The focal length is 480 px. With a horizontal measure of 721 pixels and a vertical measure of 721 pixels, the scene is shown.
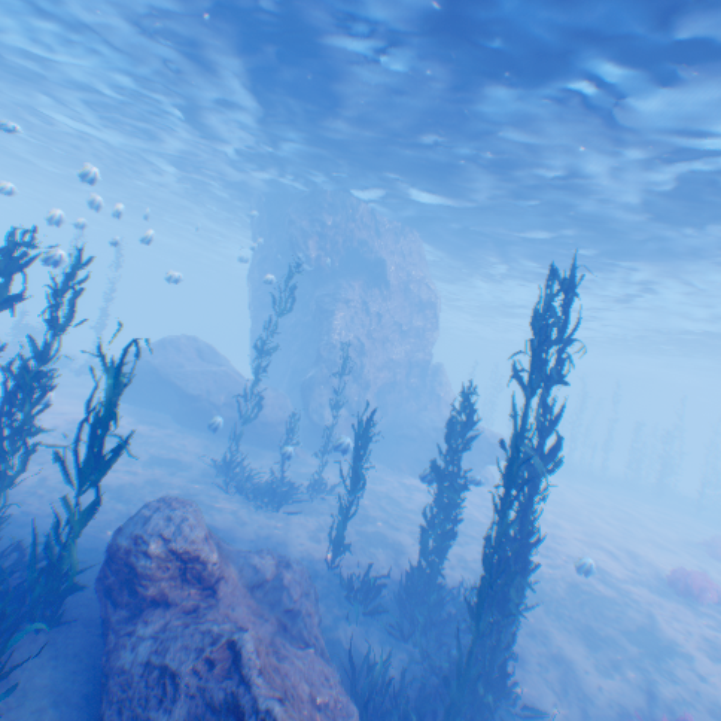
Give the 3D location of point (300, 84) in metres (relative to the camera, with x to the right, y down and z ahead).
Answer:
(-1.88, -8.63, 14.10)

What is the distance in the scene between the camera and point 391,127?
50.4 ft

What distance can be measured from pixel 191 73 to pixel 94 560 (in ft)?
47.6

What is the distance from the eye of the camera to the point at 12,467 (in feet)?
26.4

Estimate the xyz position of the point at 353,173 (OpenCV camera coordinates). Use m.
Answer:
(-0.29, -8.29, 20.31)

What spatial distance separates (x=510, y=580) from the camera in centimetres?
931

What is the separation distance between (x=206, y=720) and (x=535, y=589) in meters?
11.2

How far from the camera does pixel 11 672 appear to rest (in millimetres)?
6465

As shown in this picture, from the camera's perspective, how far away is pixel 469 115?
13435 millimetres

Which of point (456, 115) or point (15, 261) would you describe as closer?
point (15, 261)

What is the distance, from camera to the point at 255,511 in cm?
1425

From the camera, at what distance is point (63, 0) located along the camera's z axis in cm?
1288

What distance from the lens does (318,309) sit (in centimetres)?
2339

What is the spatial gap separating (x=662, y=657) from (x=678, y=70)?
13862 millimetres

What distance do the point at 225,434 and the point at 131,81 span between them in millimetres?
14565

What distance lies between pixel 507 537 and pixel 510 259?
21.9 meters

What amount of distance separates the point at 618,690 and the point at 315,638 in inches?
290

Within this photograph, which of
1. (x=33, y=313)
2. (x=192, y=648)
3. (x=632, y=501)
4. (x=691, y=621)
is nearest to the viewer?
(x=192, y=648)

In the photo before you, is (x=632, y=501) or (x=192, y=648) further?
(x=632, y=501)

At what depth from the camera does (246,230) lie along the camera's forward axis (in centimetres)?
3859

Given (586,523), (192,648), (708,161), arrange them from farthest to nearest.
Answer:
(586,523), (708,161), (192,648)

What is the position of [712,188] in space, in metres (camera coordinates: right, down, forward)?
(10.84, -5.32, 14.04)

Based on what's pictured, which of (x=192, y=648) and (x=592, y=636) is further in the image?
(x=592, y=636)
